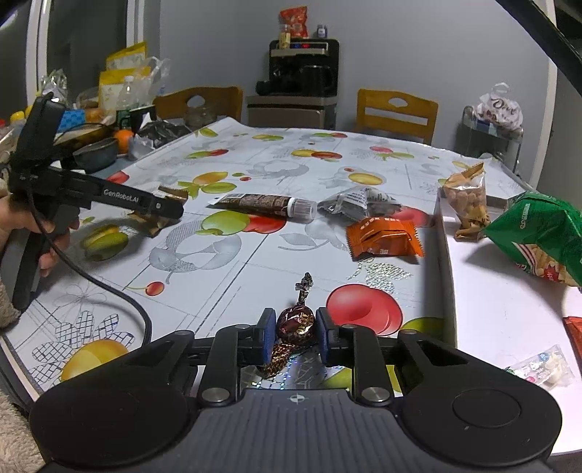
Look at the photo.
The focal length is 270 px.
Give me the range from the camera to point column 178, row 160. I need it in mm. Use a full sentence.
Point column 178, row 160 is at a depth of 508 millimetres.
Is point column 155, row 185 more remote from the camera than point column 162, row 328? Yes or no?
Yes.
Determine the additional camera distance of point column 372, row 254 over point column 171, row 362. I need it in mm. Use a full sentence.
In this image, point column 372, row 254 is behind point column 171, row 362 by roughly 174 millimetres.
Depth to point column 318, row 105, please. I need it in mm. Use a full sentence.
The picture puts point column 318, row 105 at a depth of 1155 millimetres.
